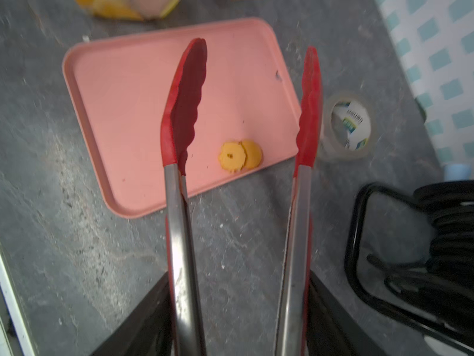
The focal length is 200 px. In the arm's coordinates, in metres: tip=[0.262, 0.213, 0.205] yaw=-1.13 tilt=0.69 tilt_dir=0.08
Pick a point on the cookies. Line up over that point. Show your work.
Cookies: pixel (238, 155)
Spot straight below the gripper: (201, 235)
Gap right in the image ≈ 0.045 m
Gap up in the image ≈ 0.104 m
Image right, in the arm's axes = (cos(yaw), sin(yaw)) = (cos(-1.13), sin(-1.13)) = (0.427, -0.904)
Image up, in the arm's axes = (-sin(yaw), cos(yaw)) = (0.904, 0.427)
Move = gap right * image right + gap up * image up = 0.045 * (0.427, -0.904) + 0.104 * (0.904, 0.427) = (0.113, 0.004) m
Target = tip + move = (0.262, 0.213) + (0.113, 0.004) = (0.375, 0.217) m
Distance to move = sqrt(0.113^2 + 0.004^2) = 0.113 m
Already lined up (within 0.02 m)? 0.113 >= 0.02, so no
